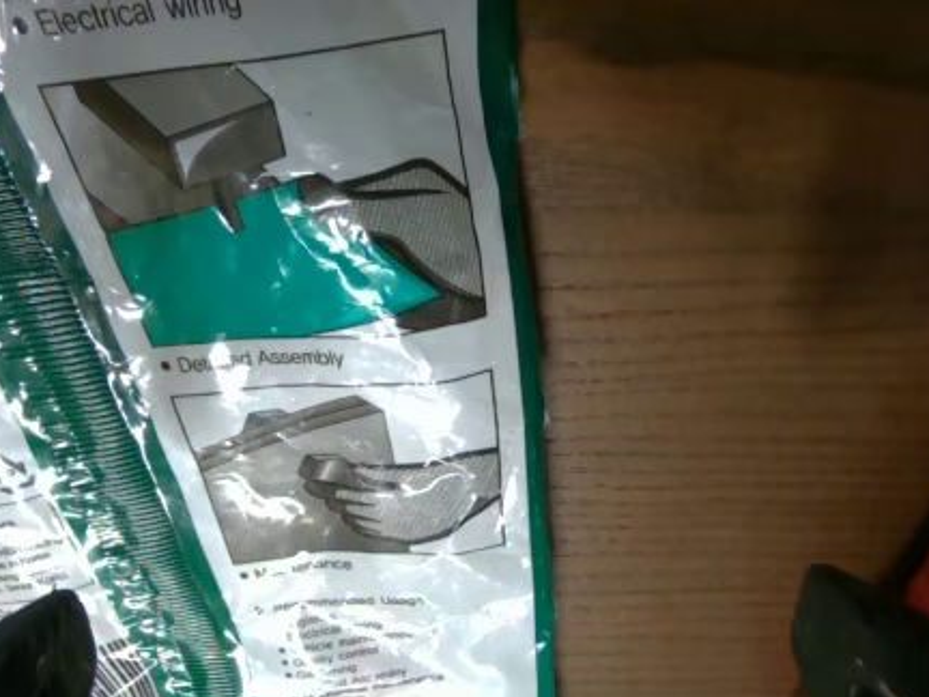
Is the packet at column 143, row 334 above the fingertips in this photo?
Yes.
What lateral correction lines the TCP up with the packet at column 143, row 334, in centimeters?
Close to 4.1 cm left.
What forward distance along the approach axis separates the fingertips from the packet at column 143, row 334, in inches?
Estimated 0.9 in.
